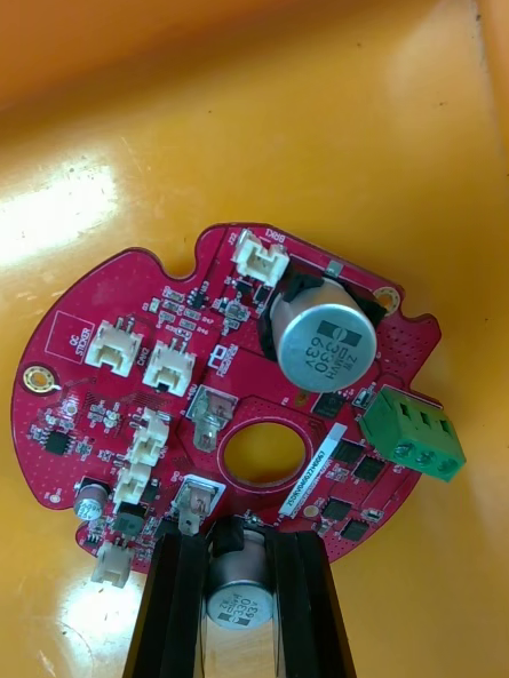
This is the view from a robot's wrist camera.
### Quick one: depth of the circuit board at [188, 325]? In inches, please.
Estimated at 3.6 inches.

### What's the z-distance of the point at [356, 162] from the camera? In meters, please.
The depth is 0.094 meters.

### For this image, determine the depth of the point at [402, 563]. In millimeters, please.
Looks like 118 millimeters.

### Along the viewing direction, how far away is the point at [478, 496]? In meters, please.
The camera is 0.115 meters from the point at [478, 496].

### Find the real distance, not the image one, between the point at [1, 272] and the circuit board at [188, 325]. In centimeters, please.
About 4.3 centimeters.

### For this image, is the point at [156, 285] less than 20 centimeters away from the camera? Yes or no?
Yes

